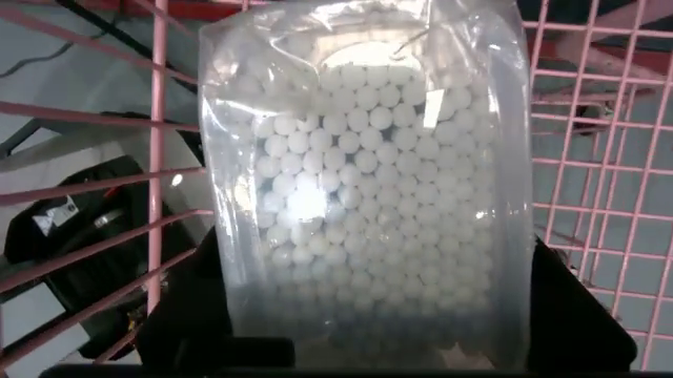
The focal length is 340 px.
Prompt: Distance of the surface at column 65, row 212 from the lens? Round it.
Response: 28 inches.

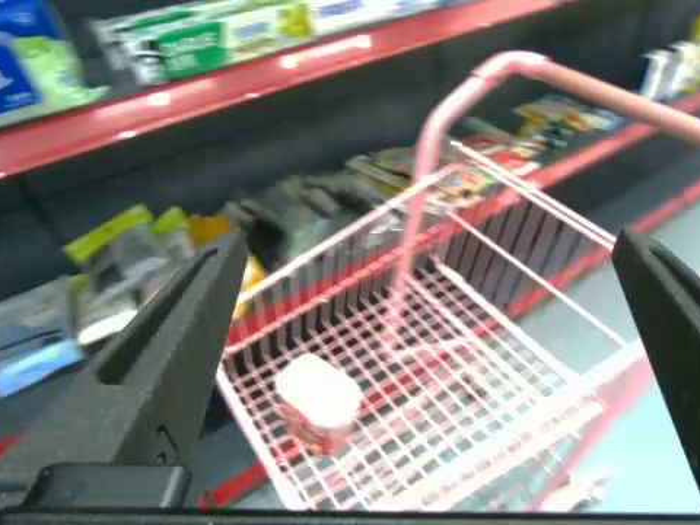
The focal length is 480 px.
Prompt: Distance of the surface at column 193, row 88 from the lens? Round it.
Response: 24 inches.

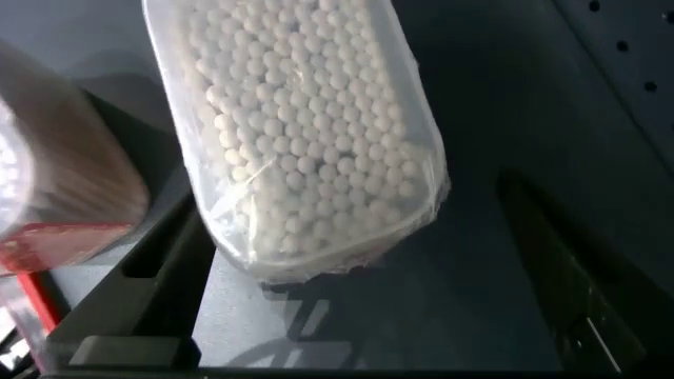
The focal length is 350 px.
Prompt: Distance of the surface at column 46, row 27 from the lens? Round it.
Response: 7 inches.

